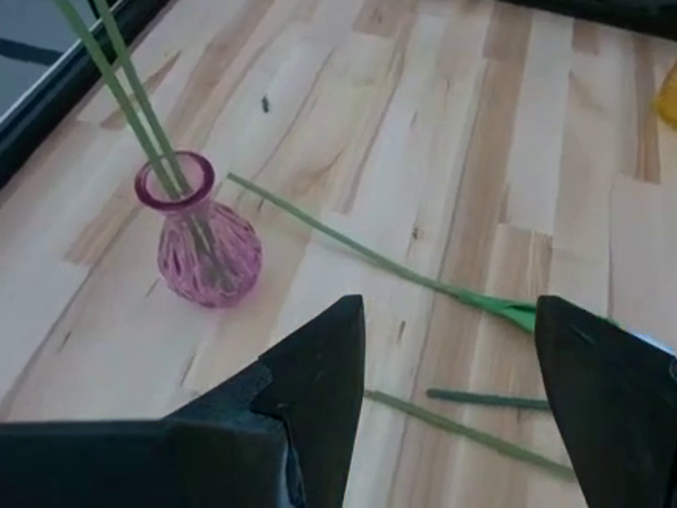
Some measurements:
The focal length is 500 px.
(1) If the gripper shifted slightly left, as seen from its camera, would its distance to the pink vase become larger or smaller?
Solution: Smaller
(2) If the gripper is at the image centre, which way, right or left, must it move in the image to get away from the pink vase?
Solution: Right
